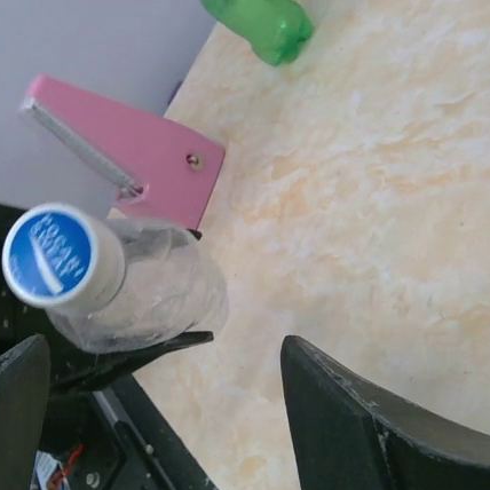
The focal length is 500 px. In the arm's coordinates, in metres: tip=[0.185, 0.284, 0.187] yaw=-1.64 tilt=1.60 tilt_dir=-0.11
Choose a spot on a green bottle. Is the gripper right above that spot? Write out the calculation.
Green bottle: at (269, 21)
Spot straight below the gripper: (449, 486)
Gap right in the picture ~ 0.020 m, ignoring height (the point only appears left of the landing spot because of the viewpoint)
Gap up in the picture ~ 0.415 m
Picture right, in the arm's axes = (cos(yaw), sin(yaw)) = (cos(-1.64), sin(-1.64)) = (-0.069, -0.998)
Picture up, in the arm's axes = (-sin(yaw), cos(yaw)) = (0.998, -0.069)
Move = gap right * picture right + gap up * picture up = 0.020 * (-0.069, -0.998) + 0.415 * (0.998, -0.069) = (0.413, -0.049) m
Target = tip + move = (0.185, 0.284) + (0.413, -0.049) = (0.598, 0.235) m
Distance to move = sqrt(0.413**2 + (-0.049)**2) = 0.416 m
Lined up (within 0.02 m)? 0.416 >= 0.02, so no
